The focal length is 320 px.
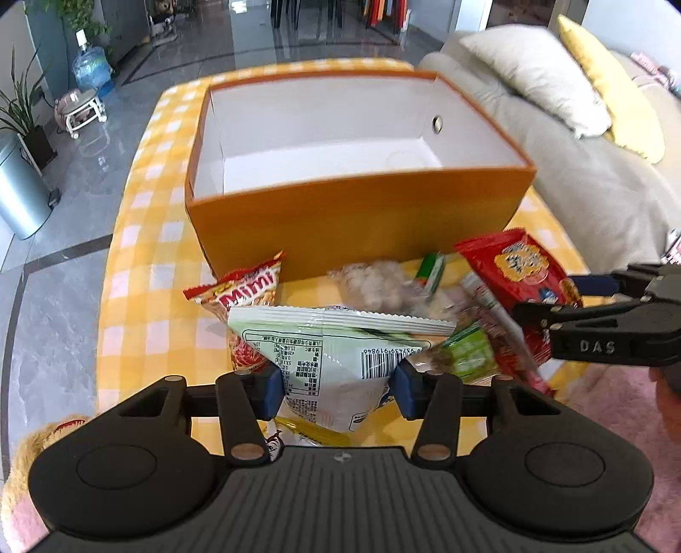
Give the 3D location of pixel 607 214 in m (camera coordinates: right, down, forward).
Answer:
(0.490, -0.129, 0.426)

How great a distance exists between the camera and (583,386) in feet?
0.804

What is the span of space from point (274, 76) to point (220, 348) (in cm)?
30.1

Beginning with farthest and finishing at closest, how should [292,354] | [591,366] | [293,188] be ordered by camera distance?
[591,366] > [293,188] > [292,354]

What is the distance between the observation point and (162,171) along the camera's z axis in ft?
1.234

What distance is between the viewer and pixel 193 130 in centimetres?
43.0

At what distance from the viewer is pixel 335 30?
207.7 cm

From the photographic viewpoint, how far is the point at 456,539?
0.036m

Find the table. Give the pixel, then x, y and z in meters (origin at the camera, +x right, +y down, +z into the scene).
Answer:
(141, 272), at (-0.212, -0.012, 0.288)

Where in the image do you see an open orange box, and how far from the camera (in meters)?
(353, 217), 0.238 meters

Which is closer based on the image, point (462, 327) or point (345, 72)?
point (462, 327)

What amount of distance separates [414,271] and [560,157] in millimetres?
489

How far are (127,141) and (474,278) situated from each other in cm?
153.3

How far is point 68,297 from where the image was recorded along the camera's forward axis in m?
0.699

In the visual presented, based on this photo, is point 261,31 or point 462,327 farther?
point 261,31

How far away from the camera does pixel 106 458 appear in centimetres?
4.6

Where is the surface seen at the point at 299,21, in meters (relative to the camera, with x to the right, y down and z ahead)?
(-0.405, -2.508, 2.246)

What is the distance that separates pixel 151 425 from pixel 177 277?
0.849 feet

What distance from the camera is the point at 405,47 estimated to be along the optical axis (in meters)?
1.904
